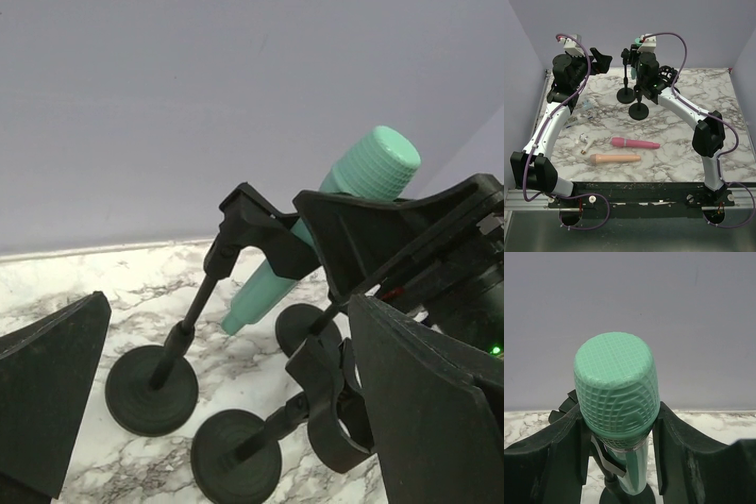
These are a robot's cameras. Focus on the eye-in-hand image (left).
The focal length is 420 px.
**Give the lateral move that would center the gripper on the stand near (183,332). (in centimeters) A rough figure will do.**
left: 6

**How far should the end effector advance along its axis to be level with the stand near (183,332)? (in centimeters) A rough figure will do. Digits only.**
12

